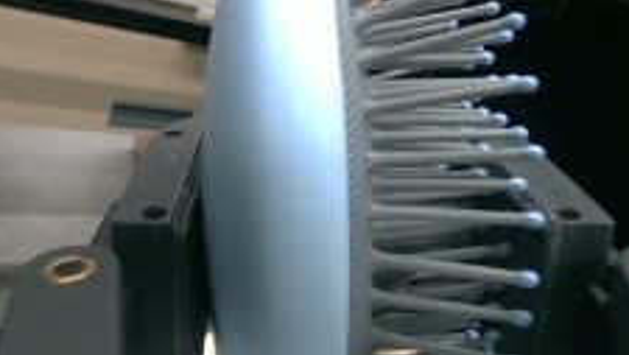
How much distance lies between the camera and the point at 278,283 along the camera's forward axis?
75 mm

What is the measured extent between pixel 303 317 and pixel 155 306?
2.1cm

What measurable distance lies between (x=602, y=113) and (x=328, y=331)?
1.35m

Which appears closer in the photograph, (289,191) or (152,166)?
(289,191)

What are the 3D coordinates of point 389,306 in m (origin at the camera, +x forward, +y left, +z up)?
(0.085, -0.010, -0.017)

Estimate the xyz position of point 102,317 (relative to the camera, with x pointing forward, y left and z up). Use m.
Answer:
(0.064, 0.023, -0.015)

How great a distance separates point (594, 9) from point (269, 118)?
1397 millimetres

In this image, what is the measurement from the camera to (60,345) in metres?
0.06

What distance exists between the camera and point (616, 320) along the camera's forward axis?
7.8cm

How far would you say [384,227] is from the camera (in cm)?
9.0

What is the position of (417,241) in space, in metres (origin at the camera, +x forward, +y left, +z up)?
(0.092, -0.015, -0.009)

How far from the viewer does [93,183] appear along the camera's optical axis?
1.83 meters

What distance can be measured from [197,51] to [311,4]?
141.0 cm

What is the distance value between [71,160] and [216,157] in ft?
6.49

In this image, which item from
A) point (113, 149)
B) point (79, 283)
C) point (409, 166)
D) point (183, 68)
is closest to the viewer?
point (79, 283)

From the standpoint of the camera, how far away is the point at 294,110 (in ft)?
0.25

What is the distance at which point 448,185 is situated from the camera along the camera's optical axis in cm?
9.3

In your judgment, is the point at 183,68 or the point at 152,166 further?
the point at 183,68

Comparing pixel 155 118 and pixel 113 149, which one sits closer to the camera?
pixel 155 118

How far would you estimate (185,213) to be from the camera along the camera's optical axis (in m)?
0.09

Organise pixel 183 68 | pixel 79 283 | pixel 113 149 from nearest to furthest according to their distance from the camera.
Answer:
1. pixel 79 283
2. pixel 183 68
3. pixel 113 149

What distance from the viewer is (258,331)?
0.08 m
